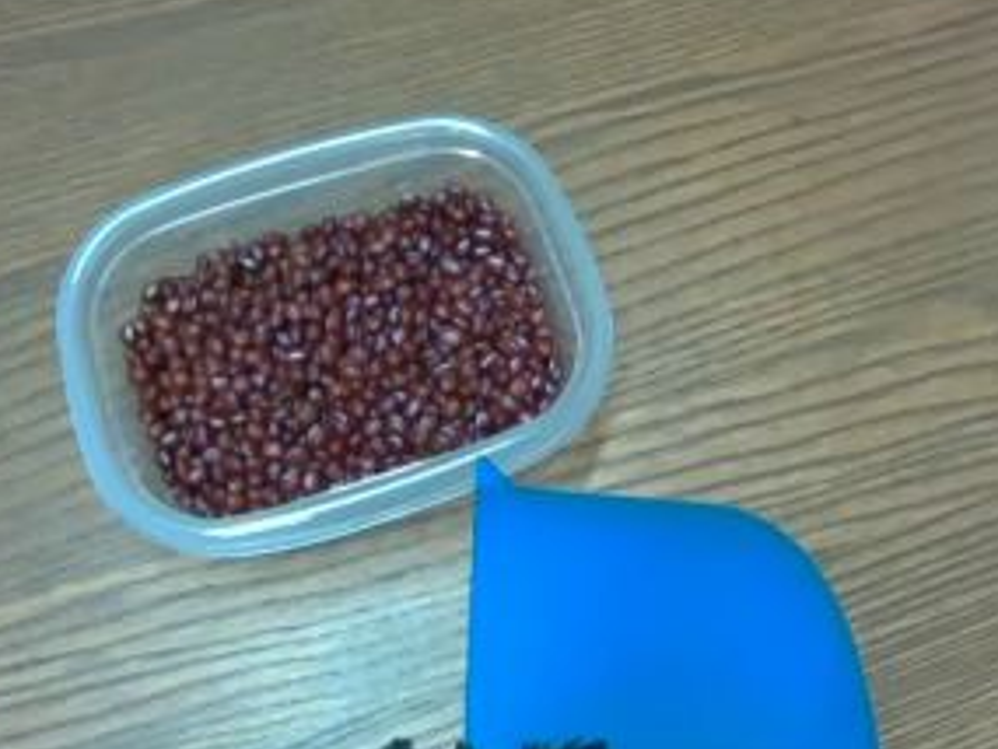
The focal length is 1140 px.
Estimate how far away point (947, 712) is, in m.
0.387
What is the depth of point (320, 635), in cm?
38.6
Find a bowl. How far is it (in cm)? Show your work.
Location: (341, 176)
Opposite edges: (70, 418), (591, 255)
Size in the image = √((591 - 70)² + (418 - 255)²) = 546 px
Physical size ≈ 16.2 cm
Distance = focal length · physical size / size in the image = 1140 · 16.2 / 546 = 33.8 cm
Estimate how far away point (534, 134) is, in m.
0.442
